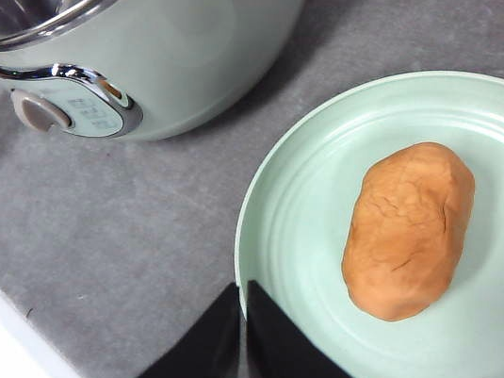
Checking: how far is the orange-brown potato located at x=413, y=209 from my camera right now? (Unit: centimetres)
The camera is 19.5 centimetres from the orange-brown potato located at x=413, y=209.
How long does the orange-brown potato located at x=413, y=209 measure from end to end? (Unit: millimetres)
Probably 88 millimetres.
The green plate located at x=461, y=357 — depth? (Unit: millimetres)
Depth: 214 millimetres.
